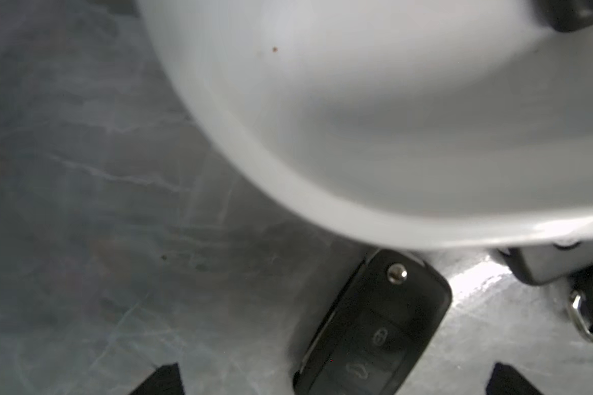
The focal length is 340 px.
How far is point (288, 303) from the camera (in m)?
0.132
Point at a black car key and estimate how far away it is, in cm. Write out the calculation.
Position in the image: (373, 336)
Opposite edges: (326, 316), (411, 369)
Size in the image = sqrt((411 - 326)^2 + (369 - 316)^2) = 100 px
True size ≈ 3.4 cm
Depth = focal length * true size / size in the image = 340 * 3.4 / 100 = 11.6 cm
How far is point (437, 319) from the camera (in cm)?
11.8
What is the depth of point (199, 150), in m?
0.123
